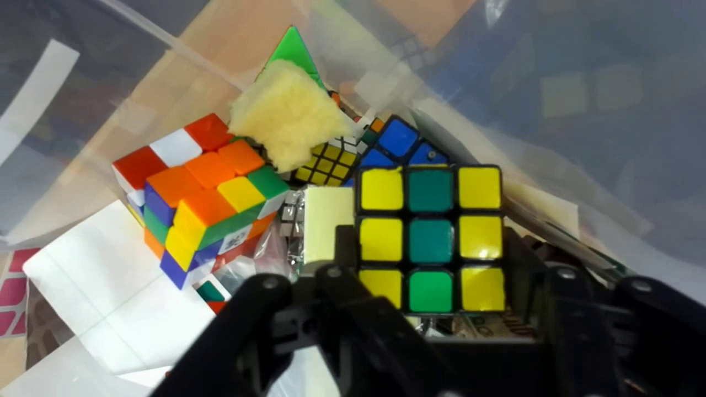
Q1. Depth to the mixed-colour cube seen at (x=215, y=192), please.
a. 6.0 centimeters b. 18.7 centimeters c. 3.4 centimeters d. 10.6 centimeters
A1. b. 18.7 centimeters

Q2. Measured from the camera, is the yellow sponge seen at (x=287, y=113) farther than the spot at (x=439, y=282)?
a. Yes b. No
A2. a. Yes

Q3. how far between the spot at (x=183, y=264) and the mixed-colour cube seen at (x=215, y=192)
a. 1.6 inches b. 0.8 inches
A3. a. 1.6 inches

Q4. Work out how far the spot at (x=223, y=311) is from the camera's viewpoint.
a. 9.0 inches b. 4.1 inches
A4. b. 4.1 inches

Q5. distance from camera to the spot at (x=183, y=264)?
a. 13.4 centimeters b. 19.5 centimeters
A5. b. 19.5 centimeters

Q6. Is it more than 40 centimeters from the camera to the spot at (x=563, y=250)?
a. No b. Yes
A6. a. No

